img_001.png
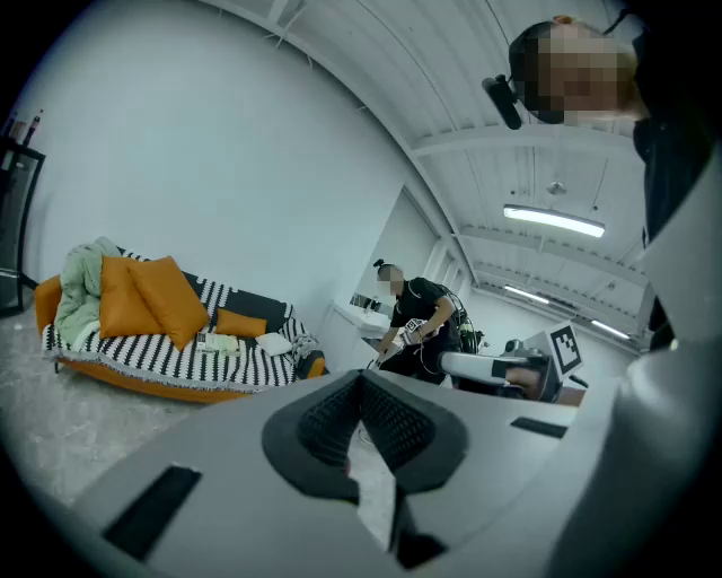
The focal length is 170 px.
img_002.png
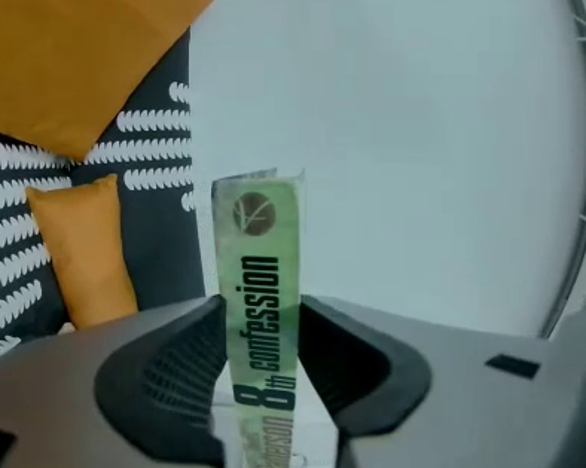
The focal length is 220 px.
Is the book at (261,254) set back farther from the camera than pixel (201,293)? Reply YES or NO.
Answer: NO
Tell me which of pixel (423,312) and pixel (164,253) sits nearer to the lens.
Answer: pixel (164,253)
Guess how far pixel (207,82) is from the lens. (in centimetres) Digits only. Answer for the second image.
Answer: 43.9
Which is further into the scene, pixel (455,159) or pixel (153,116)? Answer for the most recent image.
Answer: pixel (455,159)
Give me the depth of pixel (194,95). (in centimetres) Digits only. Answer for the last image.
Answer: 44.5
